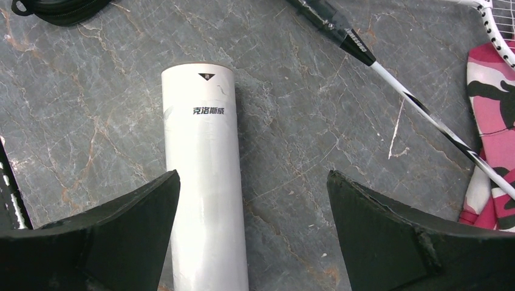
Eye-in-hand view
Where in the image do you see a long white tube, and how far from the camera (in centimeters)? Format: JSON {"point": [203, 182], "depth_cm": 21.2}
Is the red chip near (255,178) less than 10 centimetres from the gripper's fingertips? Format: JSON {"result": null}
